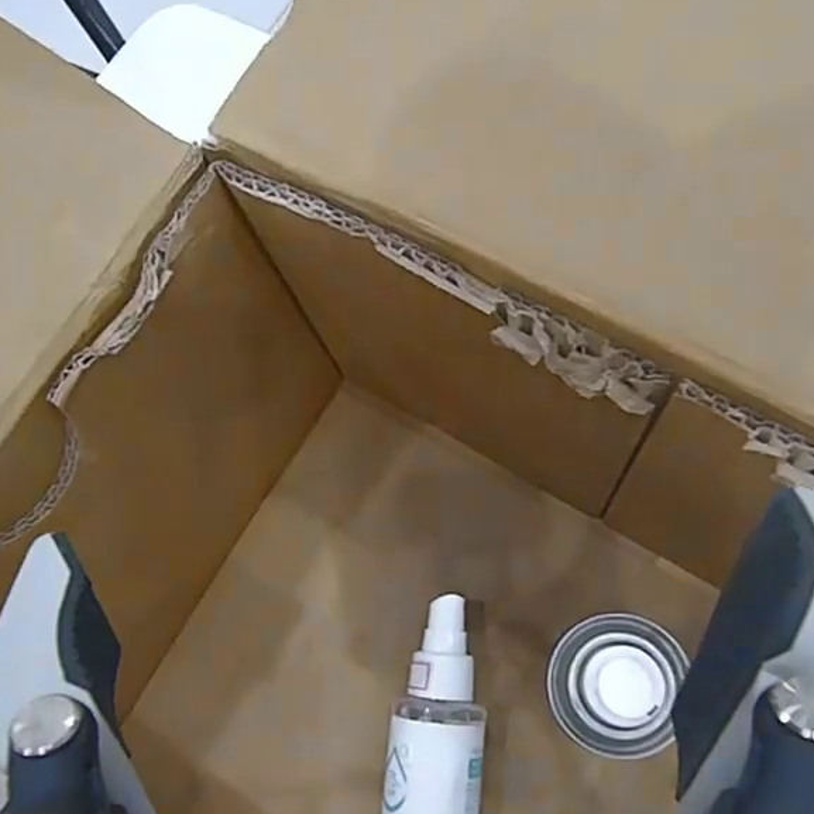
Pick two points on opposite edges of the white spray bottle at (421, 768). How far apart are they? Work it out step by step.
Real size: about 3.7 cm
Endpoints: (386, 765), (481, 773)
Size in the image = sqrt((481 - 386)^2 + (773 - 765)^2) = 95 px
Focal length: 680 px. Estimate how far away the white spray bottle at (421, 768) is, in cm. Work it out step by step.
Depth = focal length * real size / size in the image = 680 * 3.7 / 95 = 26.5 cm
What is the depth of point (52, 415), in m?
0.194
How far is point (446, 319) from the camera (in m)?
0.208
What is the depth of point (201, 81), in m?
0.403
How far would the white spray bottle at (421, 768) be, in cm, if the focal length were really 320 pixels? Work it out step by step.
Depth = focal length * real size / size in the image = 320 * 3.7 / 95 = 12.5 cm
